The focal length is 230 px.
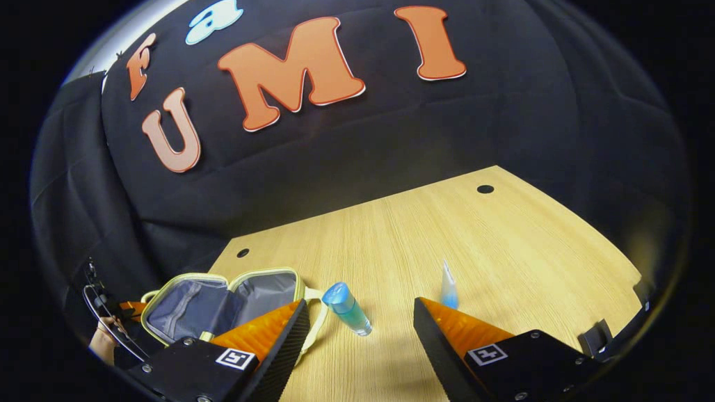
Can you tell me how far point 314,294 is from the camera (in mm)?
375

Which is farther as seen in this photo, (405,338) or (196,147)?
(196,147)

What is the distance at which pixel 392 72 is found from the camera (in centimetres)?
49.6

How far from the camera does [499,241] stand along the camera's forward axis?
39.3 cm

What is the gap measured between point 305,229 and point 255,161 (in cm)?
29.3

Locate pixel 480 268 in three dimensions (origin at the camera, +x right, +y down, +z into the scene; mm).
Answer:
(232, 142, 357)

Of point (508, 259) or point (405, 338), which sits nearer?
point (405, 338)

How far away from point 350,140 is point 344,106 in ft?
0.367

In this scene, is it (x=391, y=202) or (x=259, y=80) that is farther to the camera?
(x=391, y=202)

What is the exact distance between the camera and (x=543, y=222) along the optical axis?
37.6 centimetres

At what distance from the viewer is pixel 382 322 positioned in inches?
12.77

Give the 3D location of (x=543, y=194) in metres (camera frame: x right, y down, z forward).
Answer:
(0.515, -0.024, 0.455)

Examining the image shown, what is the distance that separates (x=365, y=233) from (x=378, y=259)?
117 millimetres

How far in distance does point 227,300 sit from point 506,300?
1.797ft

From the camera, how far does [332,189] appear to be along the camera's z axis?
69.6 centimetres

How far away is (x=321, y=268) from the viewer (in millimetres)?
508

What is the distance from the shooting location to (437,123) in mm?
585

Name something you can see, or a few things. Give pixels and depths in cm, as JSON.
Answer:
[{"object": "table", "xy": [395, 240], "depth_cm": 51.9}]
